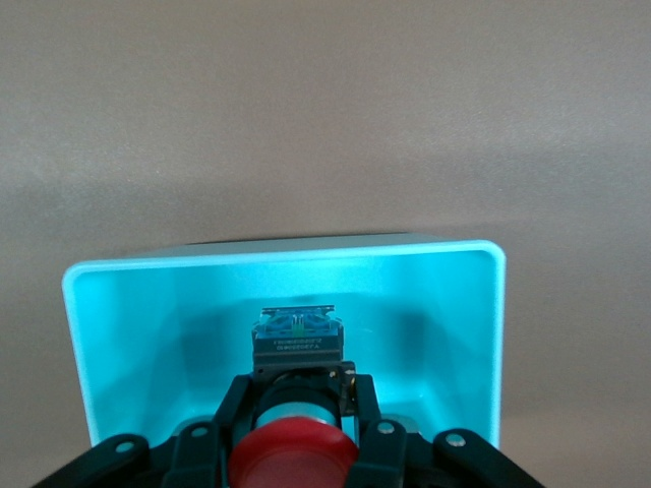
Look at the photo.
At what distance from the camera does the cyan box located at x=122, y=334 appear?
Maybe 17 cm.
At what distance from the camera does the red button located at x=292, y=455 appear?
Maybe 10 cm.
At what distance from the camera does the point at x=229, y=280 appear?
Maybe 20 cm.
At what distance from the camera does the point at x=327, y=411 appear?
Maybe 12 cm.
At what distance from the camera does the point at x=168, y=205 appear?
Maybe 19 cm.
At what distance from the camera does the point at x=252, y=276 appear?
Maybe 20 cm.
